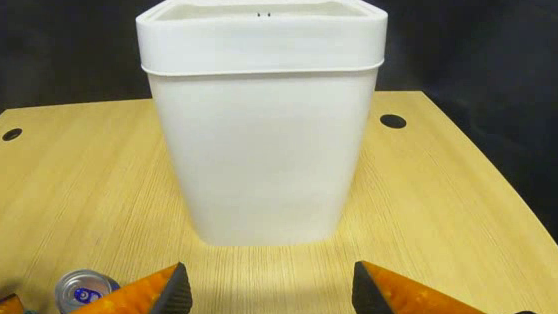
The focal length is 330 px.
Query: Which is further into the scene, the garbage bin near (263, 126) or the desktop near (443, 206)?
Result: the desktop
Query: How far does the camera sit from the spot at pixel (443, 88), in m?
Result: about 0.67 m
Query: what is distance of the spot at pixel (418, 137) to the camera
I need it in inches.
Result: about 21 in
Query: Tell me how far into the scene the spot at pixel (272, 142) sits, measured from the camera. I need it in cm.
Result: about 25 cm
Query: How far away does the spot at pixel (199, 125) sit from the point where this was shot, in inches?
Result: about 9 in
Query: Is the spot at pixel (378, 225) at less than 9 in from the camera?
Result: no
